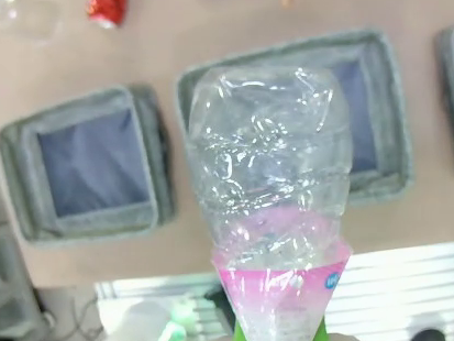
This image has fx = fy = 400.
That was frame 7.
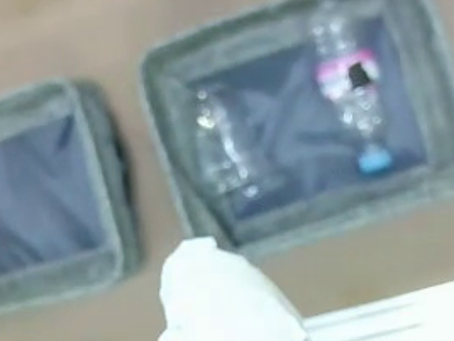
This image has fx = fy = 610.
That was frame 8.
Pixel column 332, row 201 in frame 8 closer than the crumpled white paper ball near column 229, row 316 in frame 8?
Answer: No.
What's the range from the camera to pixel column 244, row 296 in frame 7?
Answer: 10.6 centimetres.
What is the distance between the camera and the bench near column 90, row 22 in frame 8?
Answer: 68.2 centimetres.
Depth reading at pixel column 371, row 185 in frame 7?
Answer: 53.4 centimetres.
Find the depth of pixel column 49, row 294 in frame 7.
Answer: 190.6 centimetres.
